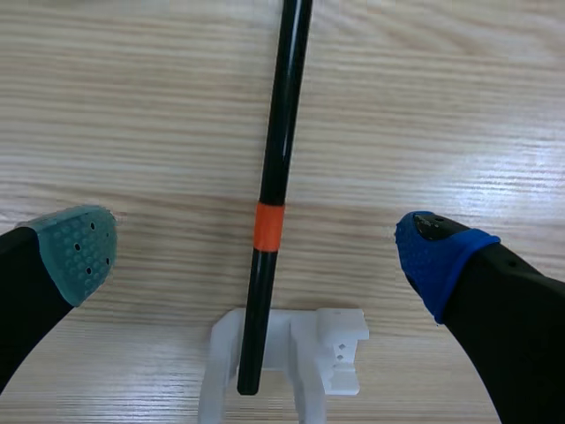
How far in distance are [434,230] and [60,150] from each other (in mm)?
172

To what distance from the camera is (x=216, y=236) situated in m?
0.19

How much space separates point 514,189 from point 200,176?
0.17 meters

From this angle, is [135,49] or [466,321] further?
[135,49]

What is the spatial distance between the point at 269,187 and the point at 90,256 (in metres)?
0.08

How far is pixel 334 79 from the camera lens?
0.536 ft

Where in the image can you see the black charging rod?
[275,159]

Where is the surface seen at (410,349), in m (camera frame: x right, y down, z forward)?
(0.080, 0.091, 0.224)

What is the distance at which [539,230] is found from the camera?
198 millimetres

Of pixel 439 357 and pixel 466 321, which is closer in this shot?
pixel 466 321

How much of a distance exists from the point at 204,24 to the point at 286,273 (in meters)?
0.13

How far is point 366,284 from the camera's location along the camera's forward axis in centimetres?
20.5

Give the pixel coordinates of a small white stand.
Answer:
[335,352]

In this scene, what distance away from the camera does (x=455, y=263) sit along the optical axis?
0.09 m

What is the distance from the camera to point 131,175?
174 millimetres

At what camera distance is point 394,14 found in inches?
6.10

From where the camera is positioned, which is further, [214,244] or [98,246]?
[214,244]

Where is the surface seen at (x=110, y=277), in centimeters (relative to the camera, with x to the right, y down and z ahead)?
(-10.0, 3.8, 19.3)

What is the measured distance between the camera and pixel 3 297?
0.08 metres

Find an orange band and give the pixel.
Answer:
(269, 226)
